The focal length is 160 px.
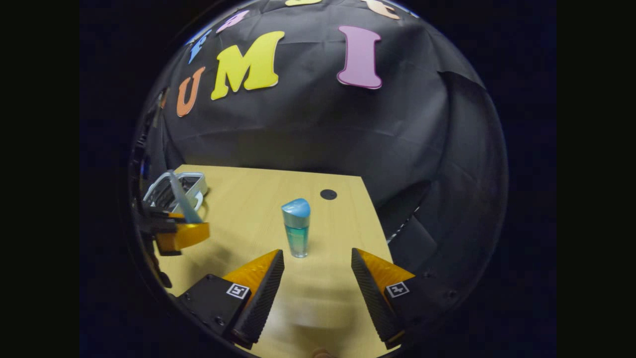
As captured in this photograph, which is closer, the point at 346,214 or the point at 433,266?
the point at 346,214

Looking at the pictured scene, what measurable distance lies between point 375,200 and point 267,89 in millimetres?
707

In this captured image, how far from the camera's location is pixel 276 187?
53.0 cm

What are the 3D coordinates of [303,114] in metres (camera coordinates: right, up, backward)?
(-0.056, 0.274, -0.504)

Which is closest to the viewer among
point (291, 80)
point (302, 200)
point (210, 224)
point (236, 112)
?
point (302, 200)

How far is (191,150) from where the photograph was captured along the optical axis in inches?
26.01

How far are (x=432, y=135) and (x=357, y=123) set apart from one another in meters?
0.350

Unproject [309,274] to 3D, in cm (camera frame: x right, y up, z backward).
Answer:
(-2.0, -21.0, -26.5)

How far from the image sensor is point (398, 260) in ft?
2.524

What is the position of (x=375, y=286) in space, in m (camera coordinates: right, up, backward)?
(0.036, -0.077, -0.075)

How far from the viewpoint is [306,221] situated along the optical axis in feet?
0.766

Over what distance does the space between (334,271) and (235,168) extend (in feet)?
2.051

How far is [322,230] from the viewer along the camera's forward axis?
0.374m

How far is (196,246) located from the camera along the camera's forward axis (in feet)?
0.901

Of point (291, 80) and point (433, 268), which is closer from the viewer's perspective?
point (291, 80)

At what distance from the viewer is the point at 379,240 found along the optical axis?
34.5 centimetres

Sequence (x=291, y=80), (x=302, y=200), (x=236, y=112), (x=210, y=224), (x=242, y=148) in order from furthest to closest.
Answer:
(x=242, y=148) > (x=236, y=112) > (x=291, y=80) > (x=210, y=224) > (x=302, y=200)

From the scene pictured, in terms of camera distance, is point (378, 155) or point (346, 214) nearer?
point (346, 214)

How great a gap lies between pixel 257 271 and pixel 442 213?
2.535 ft

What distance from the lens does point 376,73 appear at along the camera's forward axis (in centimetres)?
40.1

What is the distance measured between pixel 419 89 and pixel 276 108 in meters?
0.576

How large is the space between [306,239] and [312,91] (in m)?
0.506

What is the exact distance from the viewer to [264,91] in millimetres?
461
